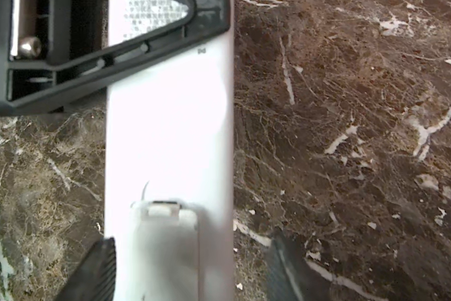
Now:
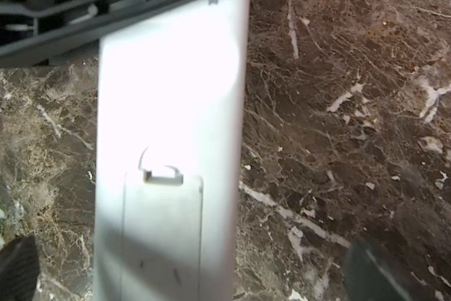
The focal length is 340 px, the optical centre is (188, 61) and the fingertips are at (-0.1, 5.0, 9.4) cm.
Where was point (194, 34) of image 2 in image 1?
[187, 79]
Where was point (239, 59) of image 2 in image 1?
[227, 100]
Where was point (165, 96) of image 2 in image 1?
[167, 134]
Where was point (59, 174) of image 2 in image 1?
[68, 226]
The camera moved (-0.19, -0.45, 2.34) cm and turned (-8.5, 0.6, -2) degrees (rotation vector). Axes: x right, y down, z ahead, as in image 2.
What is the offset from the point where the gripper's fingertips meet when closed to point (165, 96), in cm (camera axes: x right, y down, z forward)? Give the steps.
In image 1: (167, 134)
Lens distortion: small, but non-square pixels can throw off triangulation
Estimated depth ≈ 10.8 cm
Right of the camera = (x - centre x) · depth / focal length = (165 - 188) · 10.8 / 340 = -0.7 cm
Down from the camera = (y - centre y) · depth / focal length = (96 - 61) · 10.8 / 340 = 1.1 cm
From the fingertips = (right, down, depth) - fingertips = (-0.7, 1.1, 10.8) - (-0.1, 5.0, 9.4) = (-0.6, -3.9, 1.4) cm
Would closing now pinch that exact spot? no
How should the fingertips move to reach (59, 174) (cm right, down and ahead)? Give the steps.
In image 1: (68, 226)
Lens distortion: small, but non-square pixels can throw off triangulation
Estimated depth ≈ 32.0 cm
Right of the camera ≈ -12.2 cm
Down from the camera ≈ 9.9 cm
From the fingertips = (right, down, depth) - fingertips = (-12.2, 9.9, 32.0) - (-0.1, 5.0, 9.4) = (-12.1, 4.9, 22.6) cm
Would closing now pinch that exact spot? no
